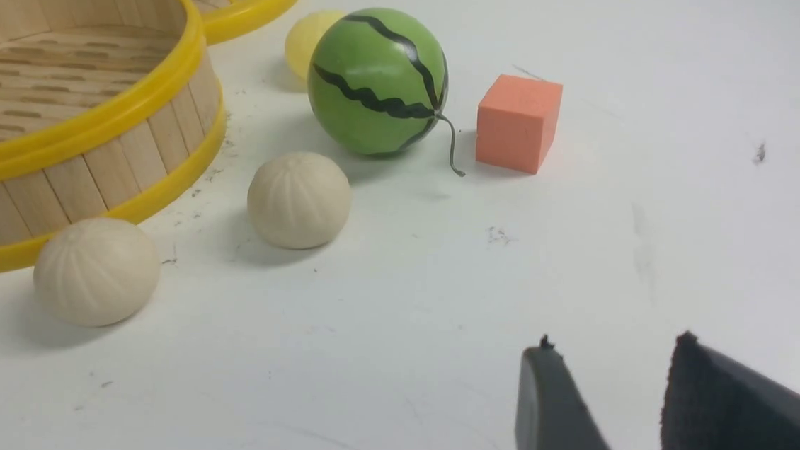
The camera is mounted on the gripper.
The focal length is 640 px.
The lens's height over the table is 21.6cm.
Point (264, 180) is 3.7cm above the table.
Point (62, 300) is 2.4cm above the table.
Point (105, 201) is 2.3cm above the table.
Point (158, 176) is 1.9cm above the table.
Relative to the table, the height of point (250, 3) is 2.0cm.
